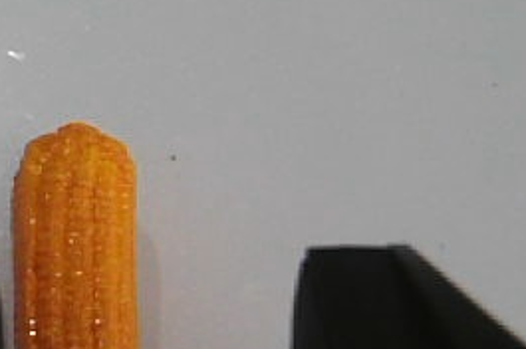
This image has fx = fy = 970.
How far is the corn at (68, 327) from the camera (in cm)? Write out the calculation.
Physical size ≈ 3.9 cm
Edge pixels: (16, 328), (135, 326)
Apparent size = √((135 − 16)² + (328 − 326)²) = 119 px
Distance from the camera = focal length × physical size ÷ apparent size = 970 × 3.9 ÷ 119 = 31.8 cm
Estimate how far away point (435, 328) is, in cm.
9.6
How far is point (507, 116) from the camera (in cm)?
41.5
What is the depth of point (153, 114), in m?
0.42
